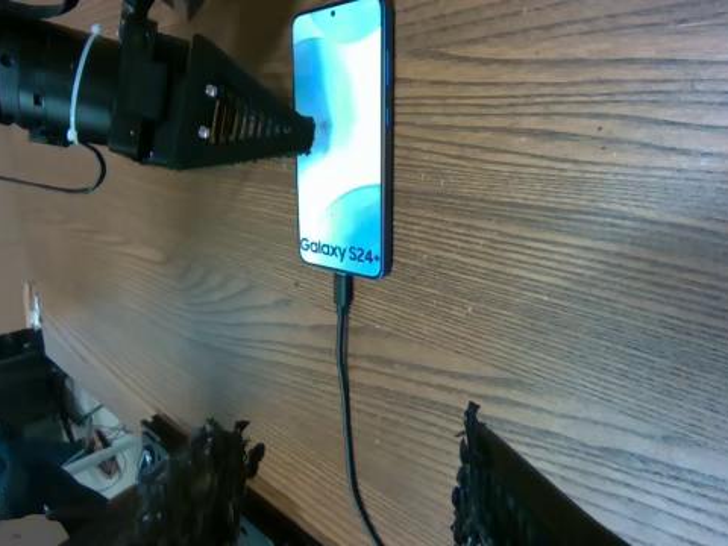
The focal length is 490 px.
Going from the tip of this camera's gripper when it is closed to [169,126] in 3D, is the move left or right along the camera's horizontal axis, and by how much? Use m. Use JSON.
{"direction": "left", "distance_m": 0.098}

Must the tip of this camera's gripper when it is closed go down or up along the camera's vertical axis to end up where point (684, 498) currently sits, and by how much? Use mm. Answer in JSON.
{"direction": "down", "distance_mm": 64}

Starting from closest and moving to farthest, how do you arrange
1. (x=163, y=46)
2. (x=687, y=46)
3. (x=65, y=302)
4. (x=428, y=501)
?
(x=687, y=46) < (x=163, y=46) < (x=428, y=501) < (x=65, y=302)

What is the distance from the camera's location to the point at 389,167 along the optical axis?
0.924ft

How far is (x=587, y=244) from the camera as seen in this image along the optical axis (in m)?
0.223

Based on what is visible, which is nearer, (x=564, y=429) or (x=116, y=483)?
(x=564, y=429)

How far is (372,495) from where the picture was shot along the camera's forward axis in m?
0.351

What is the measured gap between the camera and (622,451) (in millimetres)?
230

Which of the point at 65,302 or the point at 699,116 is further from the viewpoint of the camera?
the point at 65,302

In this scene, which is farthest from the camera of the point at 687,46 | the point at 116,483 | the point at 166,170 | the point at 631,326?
the point at 116,483

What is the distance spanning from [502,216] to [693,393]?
11.2 cm

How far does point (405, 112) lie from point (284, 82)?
0.104m

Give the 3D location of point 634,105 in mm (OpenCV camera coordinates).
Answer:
(110, -68, 200)

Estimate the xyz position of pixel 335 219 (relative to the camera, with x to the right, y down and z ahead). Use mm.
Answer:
(-18, -34, 310)

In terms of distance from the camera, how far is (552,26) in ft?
0.702

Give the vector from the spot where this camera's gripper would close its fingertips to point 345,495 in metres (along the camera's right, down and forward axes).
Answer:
(-0.013, 0.133, 0.275)

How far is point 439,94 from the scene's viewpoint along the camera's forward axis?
0.257m

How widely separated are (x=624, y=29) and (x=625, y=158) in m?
0.051

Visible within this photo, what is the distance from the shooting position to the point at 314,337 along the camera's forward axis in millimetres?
357

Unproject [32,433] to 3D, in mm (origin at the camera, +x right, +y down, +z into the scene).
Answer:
(-2166, 1046, 3161)

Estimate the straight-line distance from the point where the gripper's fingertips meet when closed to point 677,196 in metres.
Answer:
0.175

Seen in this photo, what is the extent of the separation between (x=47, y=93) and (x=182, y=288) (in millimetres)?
259

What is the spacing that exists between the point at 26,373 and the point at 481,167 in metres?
3.841

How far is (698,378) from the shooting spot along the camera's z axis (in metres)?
0.204

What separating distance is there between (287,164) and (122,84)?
0.424ft

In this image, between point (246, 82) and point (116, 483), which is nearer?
point (246, 82)

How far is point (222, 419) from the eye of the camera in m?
0.472
